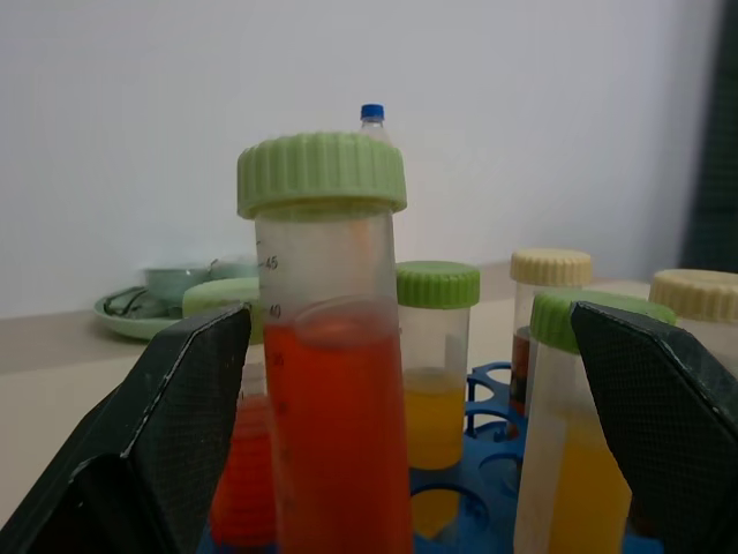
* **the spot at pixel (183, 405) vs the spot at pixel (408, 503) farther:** The spot at pixel (408, 503)
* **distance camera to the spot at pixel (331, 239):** 9 centimeters
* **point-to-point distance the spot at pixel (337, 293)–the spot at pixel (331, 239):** 1 centimeter
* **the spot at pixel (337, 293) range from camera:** 9 centimeters
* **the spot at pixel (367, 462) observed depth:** 10 centimeters
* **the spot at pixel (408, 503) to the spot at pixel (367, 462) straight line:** 2 centimeters
